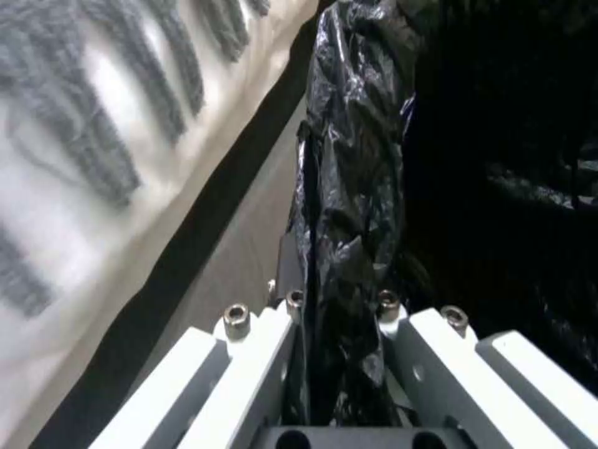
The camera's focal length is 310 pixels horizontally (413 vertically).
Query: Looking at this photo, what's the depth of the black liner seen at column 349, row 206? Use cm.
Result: ~10.4 centimeters
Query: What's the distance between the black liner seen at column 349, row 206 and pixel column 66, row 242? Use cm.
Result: ~19.0 centimeters
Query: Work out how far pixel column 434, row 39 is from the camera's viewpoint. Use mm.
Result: ~134 millimeters
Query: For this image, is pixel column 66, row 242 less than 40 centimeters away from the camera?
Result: yes
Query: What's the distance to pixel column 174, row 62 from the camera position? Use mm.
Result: ~275 millimeters
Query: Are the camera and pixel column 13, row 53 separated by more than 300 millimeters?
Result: no
